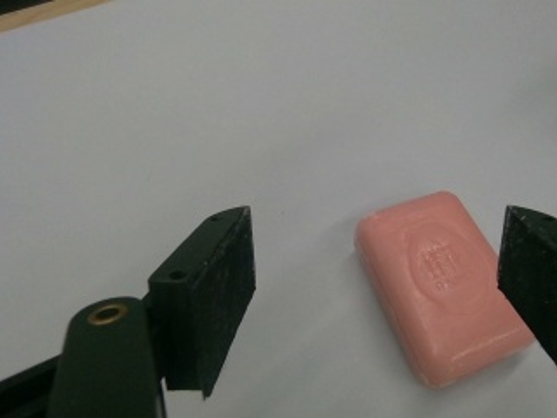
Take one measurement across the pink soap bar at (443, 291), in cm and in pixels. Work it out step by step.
True span ~ 7.3 cm
Edge pixels: (402, 204), (480, 367)
Span in pixels = sqrt((480 - 402)**2 + (367 - 204)**2) = 181 px
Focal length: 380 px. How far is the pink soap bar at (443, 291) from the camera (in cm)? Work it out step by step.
Depth = focal length * true span / span in pixels = 380 * 7.3 / 181 = 15.3 cm
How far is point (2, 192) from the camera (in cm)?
20.3
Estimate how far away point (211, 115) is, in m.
0.241
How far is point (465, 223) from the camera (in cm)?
16.9
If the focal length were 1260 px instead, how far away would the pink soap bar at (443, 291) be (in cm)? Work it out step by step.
Depth = focal length * true span / span in pixels = 1260 * 7.3 / 181 = 50.8 cm
